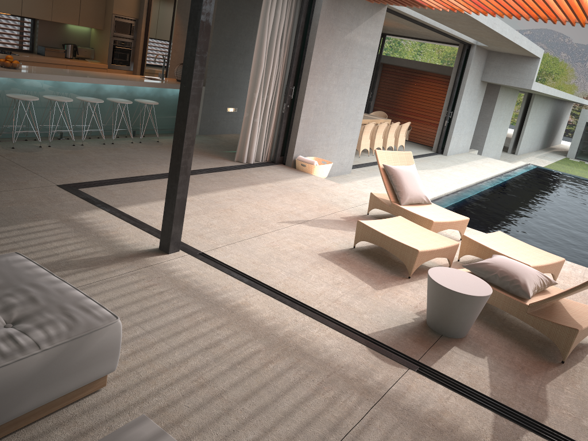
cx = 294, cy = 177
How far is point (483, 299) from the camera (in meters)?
3.62

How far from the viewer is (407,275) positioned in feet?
15.6

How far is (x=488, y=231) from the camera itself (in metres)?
7.91

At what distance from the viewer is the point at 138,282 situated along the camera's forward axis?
3643 millimetres

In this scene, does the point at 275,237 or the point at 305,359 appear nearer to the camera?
the point at 305,359

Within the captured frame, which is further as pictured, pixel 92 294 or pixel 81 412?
pixel 92 294

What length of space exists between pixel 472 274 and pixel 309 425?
200cm

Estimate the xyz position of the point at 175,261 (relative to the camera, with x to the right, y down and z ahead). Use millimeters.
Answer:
(-949, 672, 4080)

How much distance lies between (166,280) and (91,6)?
7.47 m

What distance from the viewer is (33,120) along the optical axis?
6564 mm

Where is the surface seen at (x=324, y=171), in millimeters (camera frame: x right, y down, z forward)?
(496, -107, 8352)

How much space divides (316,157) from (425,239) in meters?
4.07

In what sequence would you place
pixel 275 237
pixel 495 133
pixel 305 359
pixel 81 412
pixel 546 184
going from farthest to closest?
pixel 495 133, pixel 546 184, pixel 275 237, pixel 305 359, pixel 81 412

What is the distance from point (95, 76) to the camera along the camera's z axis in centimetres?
757

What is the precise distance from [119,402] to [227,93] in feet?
25.5

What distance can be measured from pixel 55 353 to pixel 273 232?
3.13 meters

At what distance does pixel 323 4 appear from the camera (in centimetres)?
774

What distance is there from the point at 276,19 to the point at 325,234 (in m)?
3.69

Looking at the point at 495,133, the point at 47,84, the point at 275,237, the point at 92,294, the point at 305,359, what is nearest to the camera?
the point at 305,359

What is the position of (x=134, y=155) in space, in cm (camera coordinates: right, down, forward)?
(-224, -32, 711)

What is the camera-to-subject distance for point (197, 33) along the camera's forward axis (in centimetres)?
377

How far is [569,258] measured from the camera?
7.34m

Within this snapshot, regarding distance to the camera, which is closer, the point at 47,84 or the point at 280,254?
the point at 280,254
